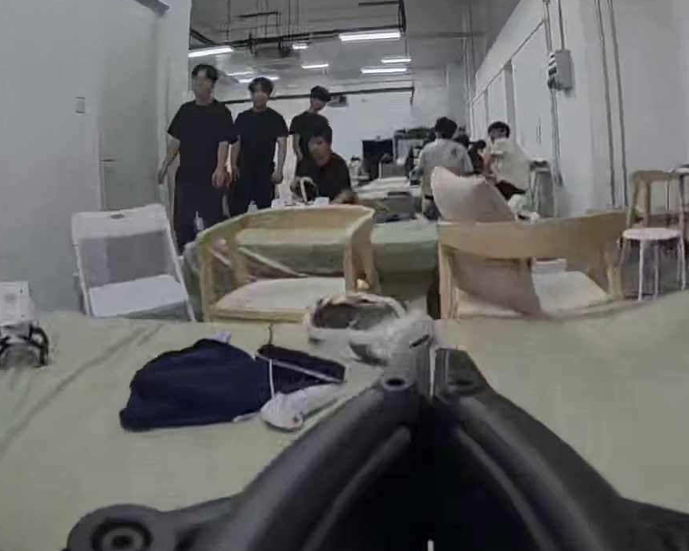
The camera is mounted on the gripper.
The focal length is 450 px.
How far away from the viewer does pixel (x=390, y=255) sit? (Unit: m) 2.119 metres or so.
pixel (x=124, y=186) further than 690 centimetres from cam Nope
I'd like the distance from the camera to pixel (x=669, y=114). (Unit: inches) 112.2 inches.
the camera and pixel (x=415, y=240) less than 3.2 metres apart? Yep
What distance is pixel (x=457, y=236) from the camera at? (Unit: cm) Looks like 114.9 centimetres.
